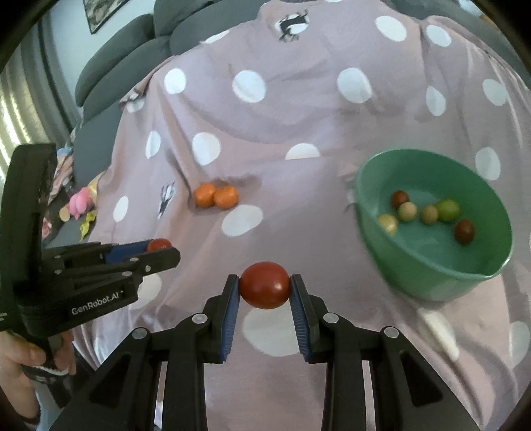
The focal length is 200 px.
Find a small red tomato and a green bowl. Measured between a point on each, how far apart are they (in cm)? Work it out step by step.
Small red tomato: at (264, 283), depth ≈ 11.1 cm
Green bowl: at (421, 259), depth ≈ 11.3 cm
Difference across the image ≈ 11.1 cm
Depth difference = 11.3 - 11.1 = 0.2 cm
Total distance = √(difference across the image² + depth difference²) = √(11.1² + 0.2²) = 11.1 cm
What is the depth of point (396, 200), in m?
0.238
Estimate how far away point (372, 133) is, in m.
0.327
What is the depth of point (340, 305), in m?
0.156
